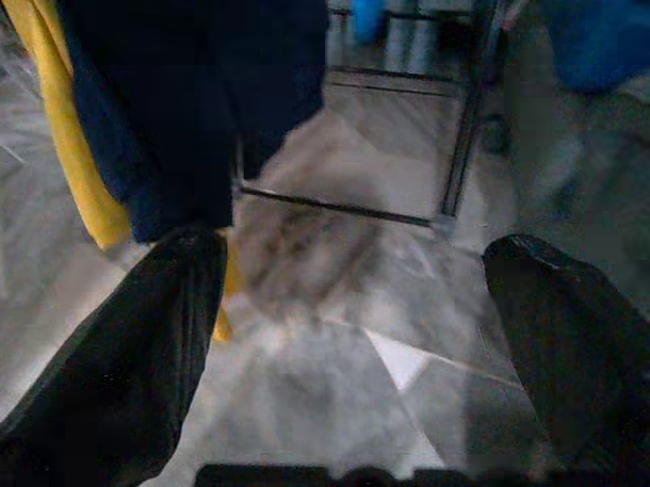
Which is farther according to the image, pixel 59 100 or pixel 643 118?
pixel 643 118

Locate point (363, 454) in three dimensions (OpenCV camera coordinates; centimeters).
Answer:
(6.3, 36.4, 68.9)

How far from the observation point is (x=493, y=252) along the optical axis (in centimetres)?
10.1

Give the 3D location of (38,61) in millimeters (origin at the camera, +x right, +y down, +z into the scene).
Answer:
(-252, -155, 356)

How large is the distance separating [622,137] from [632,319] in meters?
0.614

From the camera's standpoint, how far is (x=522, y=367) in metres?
0.084

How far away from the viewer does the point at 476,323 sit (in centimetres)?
83.6

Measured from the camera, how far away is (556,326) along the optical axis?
0.072 meters

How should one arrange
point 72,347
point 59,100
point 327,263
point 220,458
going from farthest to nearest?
point 327,263
point 220,458
point 59,100
point 72,347

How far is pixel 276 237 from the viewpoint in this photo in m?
1.029

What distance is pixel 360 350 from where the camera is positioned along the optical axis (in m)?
0.815

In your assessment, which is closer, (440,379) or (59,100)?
(59,100)

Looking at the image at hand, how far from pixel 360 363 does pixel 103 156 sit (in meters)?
0.597

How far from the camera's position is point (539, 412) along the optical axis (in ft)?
0.256

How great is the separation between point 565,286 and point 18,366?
104.0 centimetres

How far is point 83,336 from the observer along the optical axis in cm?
6.3
